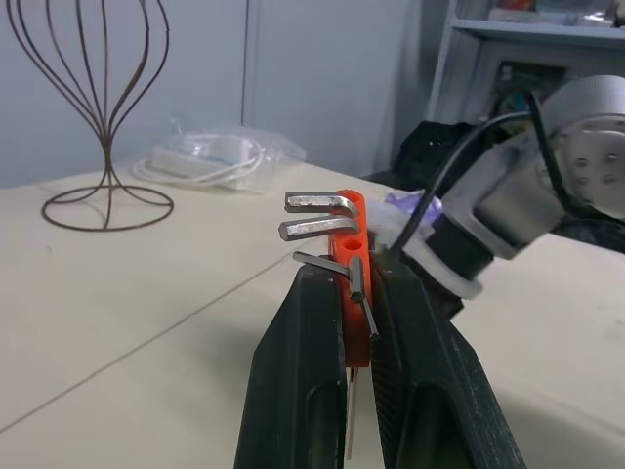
Quick one: depth of the surface at (x=68, y=226)?
Options: 69.6 cm | 43.0 cm | 26.6 cm | 16.4 cm
Answer: 43.0 cm
how far away is the surface at (x=393, y=325) from the camera in this shot
Options: 12.1 cm | 3.9 cm | 6.9 cm | 21.2 cm
Answer: 6.9 cm
How far off is the surface at (x=564, y=180) from whoever took this picture?
Options: 30.5 cm | 21.7 cm
Answer: 21.7 cm
Depth reading at the surface at (x=370, y=308)?
Options: 7.8 cm | 17.1 cm
Answer: 7.8 cm
How far away from the viewer does the surface at (x=354, y=340) sit?
Options: 14.9 cm | 2.1 cm | 7.8 cm | 4.1 cm
Answer: 7.8 cm
Measure the surface at (x=240, y=24) to the surface at (x=370, y=308), straight line.
Options: 104.7 cm | 54.9 cm | 28.8 cm
Answer: 104.7 cm
